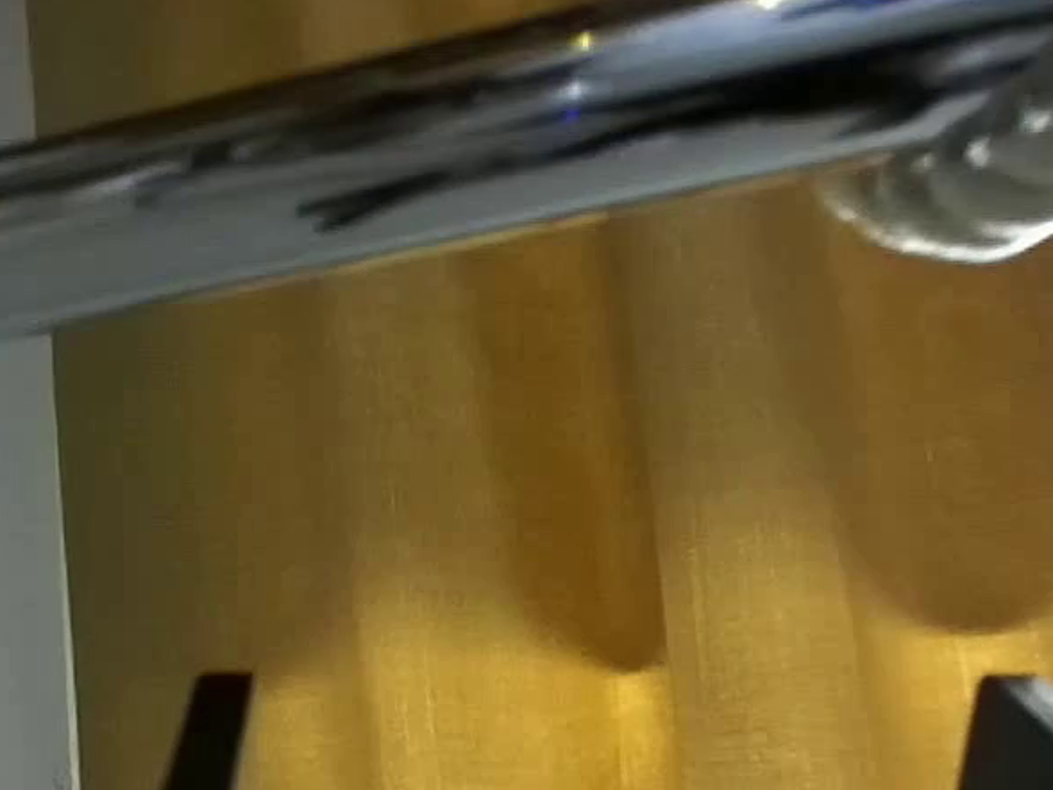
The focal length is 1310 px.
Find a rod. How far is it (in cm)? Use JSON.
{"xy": [792, 68], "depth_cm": 15.2}
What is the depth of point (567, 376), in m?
1.024
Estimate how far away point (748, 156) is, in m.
0.158
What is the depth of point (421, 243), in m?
0.171
